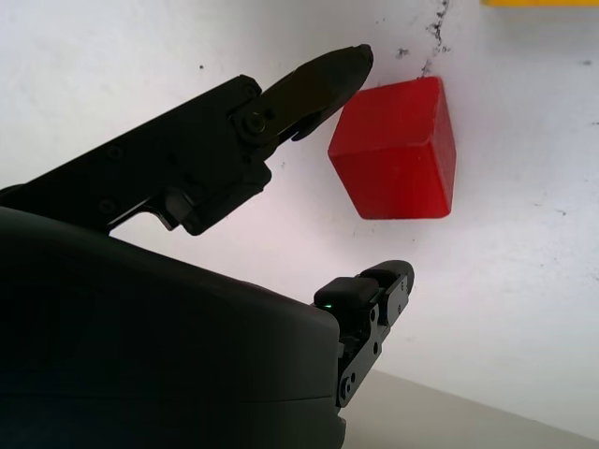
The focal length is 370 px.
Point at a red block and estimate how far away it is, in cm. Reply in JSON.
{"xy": [396, 149], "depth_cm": 15.6}
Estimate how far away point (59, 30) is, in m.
0.23
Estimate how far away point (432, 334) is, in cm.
44.4
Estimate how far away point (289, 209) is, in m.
0.31
